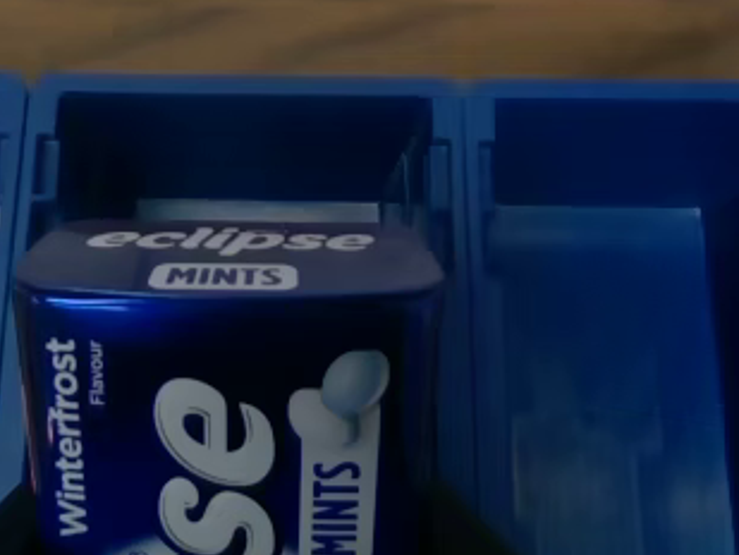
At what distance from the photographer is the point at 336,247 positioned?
0.08 metres

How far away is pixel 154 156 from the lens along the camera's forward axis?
0.21m

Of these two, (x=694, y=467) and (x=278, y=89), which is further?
(x=694, y=467)

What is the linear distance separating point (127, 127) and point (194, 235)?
12.5 cm

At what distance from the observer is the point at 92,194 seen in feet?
0.64

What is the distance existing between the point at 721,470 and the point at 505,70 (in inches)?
5.54

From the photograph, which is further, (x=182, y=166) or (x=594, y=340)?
(x=594, y=340)

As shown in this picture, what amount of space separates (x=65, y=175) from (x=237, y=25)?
115mm

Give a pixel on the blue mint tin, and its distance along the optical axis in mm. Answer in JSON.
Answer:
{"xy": [221, 417], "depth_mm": 68}

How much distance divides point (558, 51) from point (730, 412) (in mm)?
127

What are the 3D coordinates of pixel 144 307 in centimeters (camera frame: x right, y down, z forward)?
(-1.9, 0.3, 6.4)

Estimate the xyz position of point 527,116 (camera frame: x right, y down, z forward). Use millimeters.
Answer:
(36, -38, 189)

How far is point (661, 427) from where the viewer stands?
0.823 ft

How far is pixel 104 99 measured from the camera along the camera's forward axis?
17.4 centimetres

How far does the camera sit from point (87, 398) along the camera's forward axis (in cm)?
6.6

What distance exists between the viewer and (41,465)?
69mm

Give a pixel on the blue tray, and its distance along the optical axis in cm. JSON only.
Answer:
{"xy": [697, 99], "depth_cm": 18.5}

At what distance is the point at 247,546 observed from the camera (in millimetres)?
72

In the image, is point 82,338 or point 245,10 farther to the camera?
point 245,10
